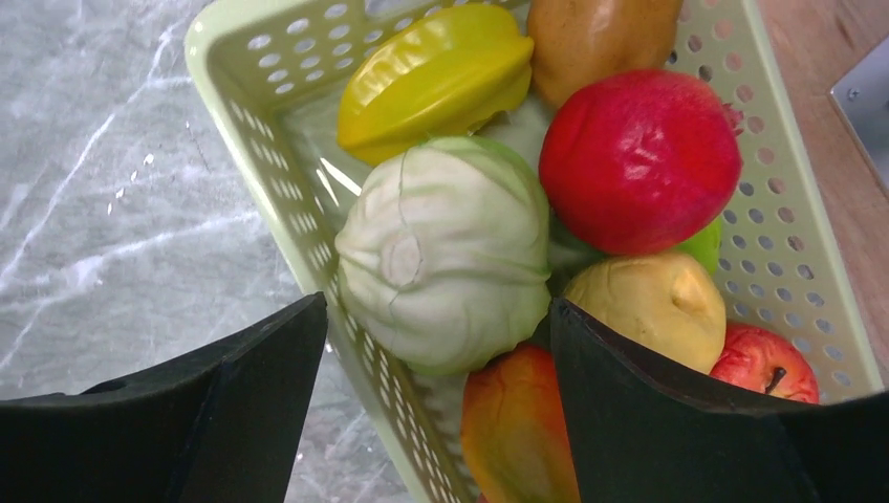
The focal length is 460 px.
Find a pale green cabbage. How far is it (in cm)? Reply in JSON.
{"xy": [446, 232], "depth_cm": 14.7}
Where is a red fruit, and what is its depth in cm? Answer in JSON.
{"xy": [640, 157], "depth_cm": 15.8}
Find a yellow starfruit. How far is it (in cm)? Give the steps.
Position in the image: (434, 79)
Endpoints: (338, 129), (526, 36)
Apparent size = √((526 - 338)² + (129 - 36)²) = 210 px
Real size ≈ 9.4 cm
Distance from the camera = focal length × real size / apparent size = 460 × 9.4 / 210 = 20.6 cm
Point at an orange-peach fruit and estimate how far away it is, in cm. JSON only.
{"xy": [514, 430], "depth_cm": 16.2}
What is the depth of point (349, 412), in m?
0.243
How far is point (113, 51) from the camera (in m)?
0.210
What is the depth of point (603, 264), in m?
0.200
